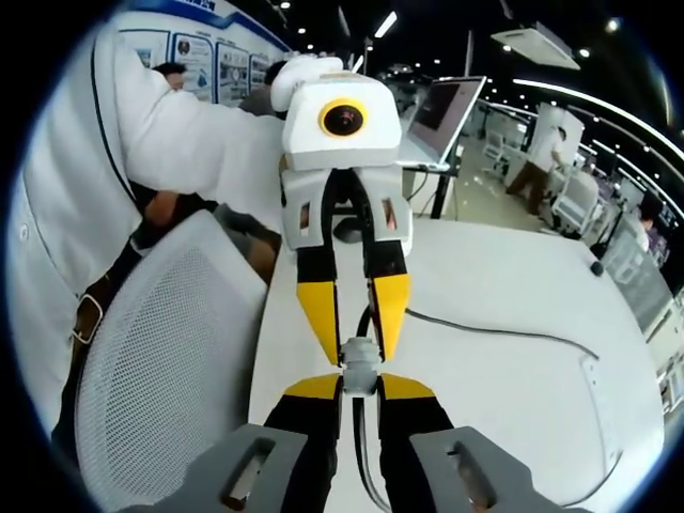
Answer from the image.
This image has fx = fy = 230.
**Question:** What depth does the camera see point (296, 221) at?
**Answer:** I'd say 13.9 centimetres.

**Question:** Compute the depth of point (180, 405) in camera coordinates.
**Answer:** That's 15.5 centimetres.

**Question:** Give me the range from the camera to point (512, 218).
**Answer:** About 231.3 centimetres.

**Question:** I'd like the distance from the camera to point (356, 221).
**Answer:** That's 45.3 centimetres.

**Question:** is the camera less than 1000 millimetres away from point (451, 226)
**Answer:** Yes.

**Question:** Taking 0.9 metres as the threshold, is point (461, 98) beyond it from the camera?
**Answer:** No.

